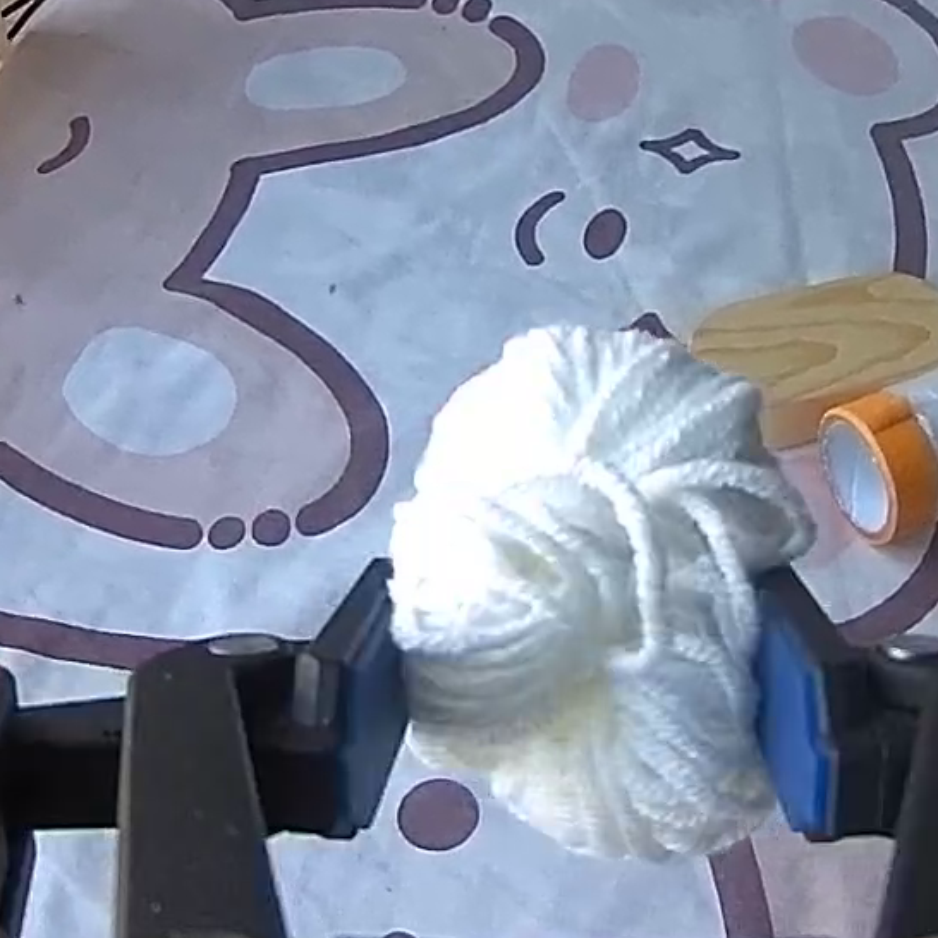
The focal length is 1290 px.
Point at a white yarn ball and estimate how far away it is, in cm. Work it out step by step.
Pixel: (598, 500)
Opposite edges: (556, 839), (630, 331)
Size in pixels = sqrt((630 - 556)^2 + (839 - 331)^2) = 513 px
Actual size ≈ 6.0 cm
Depth = focal length * actual size / size in pixels = 1290 * 6.0 / 513 = 15.1 cm
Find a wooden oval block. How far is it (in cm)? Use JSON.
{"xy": [818, 346], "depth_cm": 40.2}
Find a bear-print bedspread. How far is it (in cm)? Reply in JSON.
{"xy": [274, 176], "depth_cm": 48.5}
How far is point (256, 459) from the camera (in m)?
0.395
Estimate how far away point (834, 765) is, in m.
0.101
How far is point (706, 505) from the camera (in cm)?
13.9
